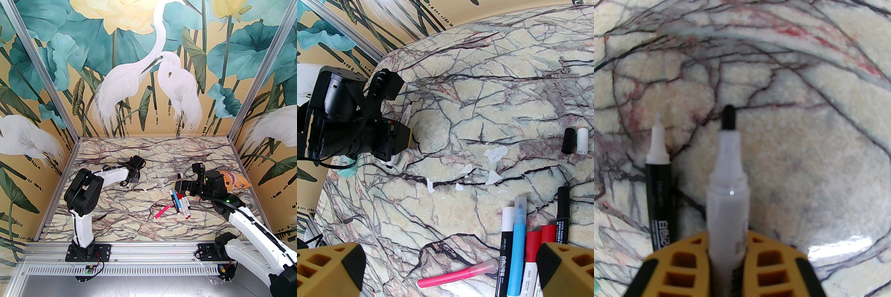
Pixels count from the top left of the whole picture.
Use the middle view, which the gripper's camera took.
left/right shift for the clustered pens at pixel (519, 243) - 7 centimeters right
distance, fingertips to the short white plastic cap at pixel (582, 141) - 21 centimeters
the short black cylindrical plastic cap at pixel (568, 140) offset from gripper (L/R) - 14 centimeters right
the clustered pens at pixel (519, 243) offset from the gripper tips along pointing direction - 7 centimeters
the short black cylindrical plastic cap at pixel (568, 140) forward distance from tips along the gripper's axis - 15 centimeters
